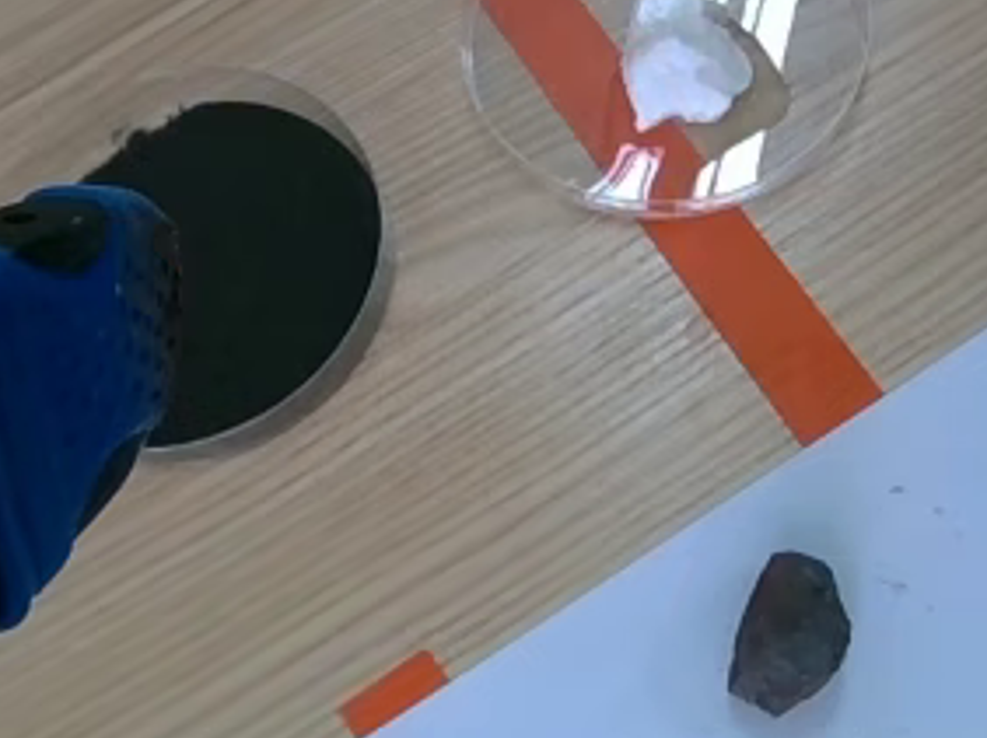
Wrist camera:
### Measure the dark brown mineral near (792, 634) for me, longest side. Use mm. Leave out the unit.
27

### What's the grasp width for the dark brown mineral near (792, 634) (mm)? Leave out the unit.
19

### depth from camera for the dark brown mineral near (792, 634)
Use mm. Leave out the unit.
236

